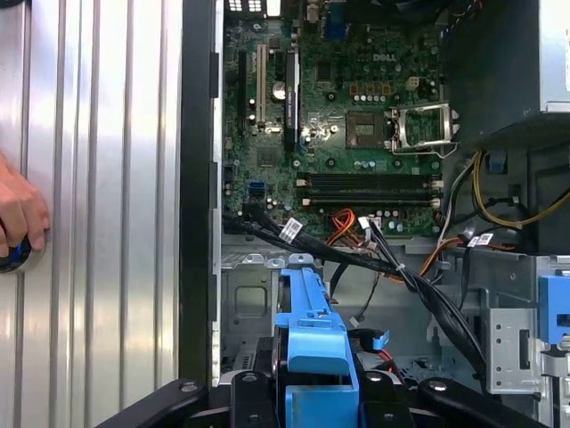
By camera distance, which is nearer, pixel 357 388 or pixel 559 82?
pixel 357 388

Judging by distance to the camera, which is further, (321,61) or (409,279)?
(321,61)

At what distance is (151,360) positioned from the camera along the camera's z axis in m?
0.409

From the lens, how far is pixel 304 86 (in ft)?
1.316

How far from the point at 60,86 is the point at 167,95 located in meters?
0.127

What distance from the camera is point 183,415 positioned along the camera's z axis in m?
0.098

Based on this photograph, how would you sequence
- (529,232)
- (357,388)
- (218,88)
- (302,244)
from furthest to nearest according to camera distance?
(529,232), (302,244), (218,88), (357,388)

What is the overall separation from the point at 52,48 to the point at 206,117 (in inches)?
12.23

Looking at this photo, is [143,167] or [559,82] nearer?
[559,82]

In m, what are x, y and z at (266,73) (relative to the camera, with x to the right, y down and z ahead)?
(-0.018, -0.162, 0.395)

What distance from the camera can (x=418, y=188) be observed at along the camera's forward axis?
39.0 centimetres

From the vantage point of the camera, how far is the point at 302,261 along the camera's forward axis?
0.800 ft

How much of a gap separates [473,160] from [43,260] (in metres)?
0.505

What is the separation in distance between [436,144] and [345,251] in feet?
0.523

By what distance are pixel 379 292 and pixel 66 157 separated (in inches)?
15.71

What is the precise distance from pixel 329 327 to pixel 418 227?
31.0 centimetres

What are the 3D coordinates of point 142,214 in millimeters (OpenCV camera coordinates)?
(-164, -4, 412)

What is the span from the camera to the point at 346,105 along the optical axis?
0.400 m

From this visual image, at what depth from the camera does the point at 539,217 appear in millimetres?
359

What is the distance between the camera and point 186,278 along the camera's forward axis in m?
0.235

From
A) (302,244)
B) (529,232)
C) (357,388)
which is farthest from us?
(529,232)

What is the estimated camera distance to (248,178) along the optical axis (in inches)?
15.53

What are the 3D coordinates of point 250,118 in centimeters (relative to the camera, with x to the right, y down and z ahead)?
(-3.6, -11.0, 39.1)
